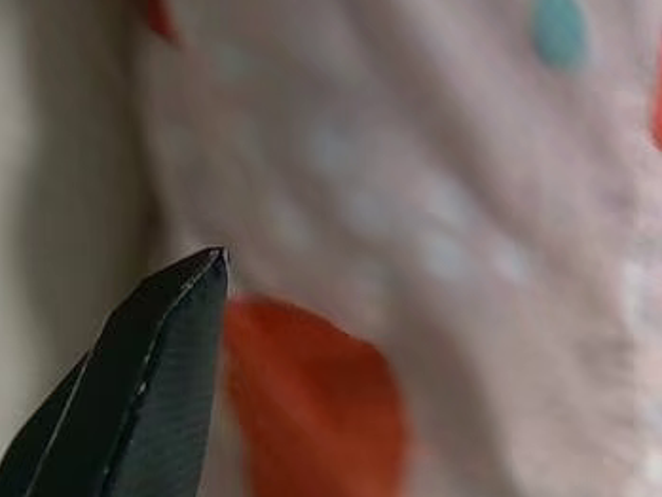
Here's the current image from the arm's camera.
What distance is the point at (632,245) from the camera at?
Answer:
about 15.7 cm
The point at (186,461) is how far from the camera?
Answer:
about 9.3 cm
Depth-wise, how much farther is the point at (494,131) than the point at (101,482)?
Answer:
about 7.1 cm
Is the point at (441,287) nearer than 9 cm to the camera or not?
Answer:
no
Estimate how far from the lens the point at (585,496) is.
Answer:
about 16.3 cm
How far away does the point at (606,310) sit from the point where this was shot?
Answer:
about 15.7 cm
what's the real distance the point at (101,482) to the point at (606,310)
Answer:
about 11.5 cm
